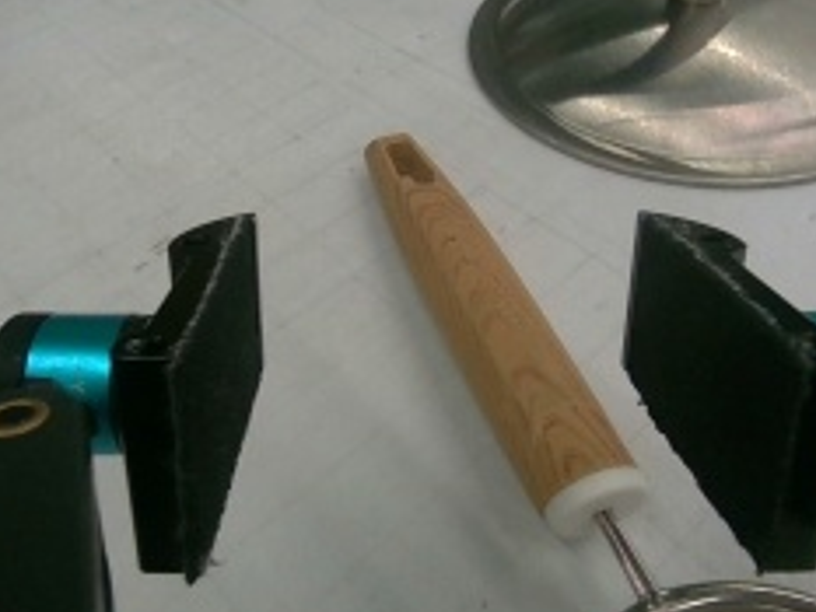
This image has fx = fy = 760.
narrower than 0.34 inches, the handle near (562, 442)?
no
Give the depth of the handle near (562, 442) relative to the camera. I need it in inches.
Roughly 5.6 inches.
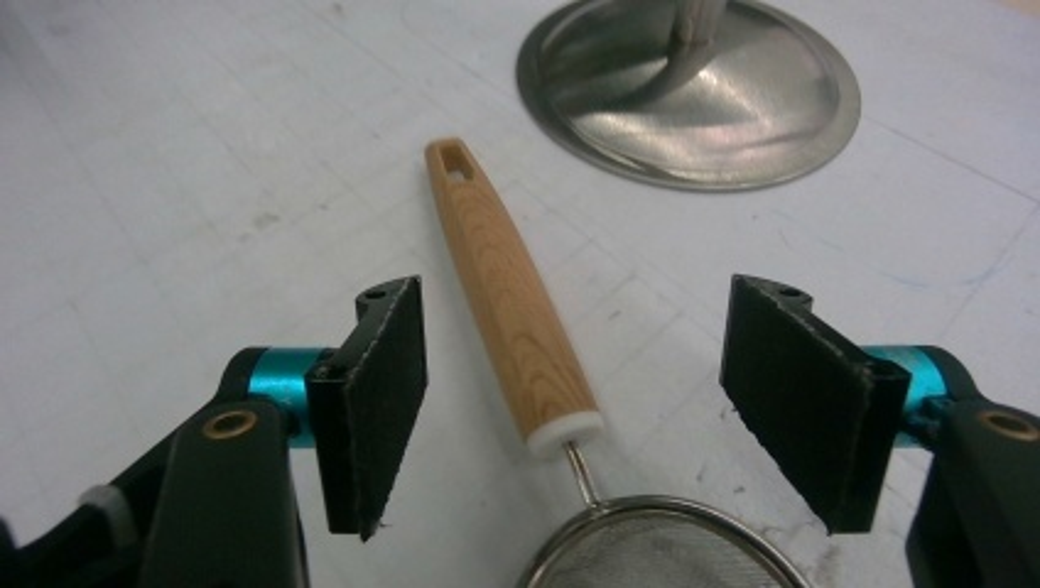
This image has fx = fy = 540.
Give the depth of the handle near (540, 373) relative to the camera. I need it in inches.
Roughly 5.4 inches.
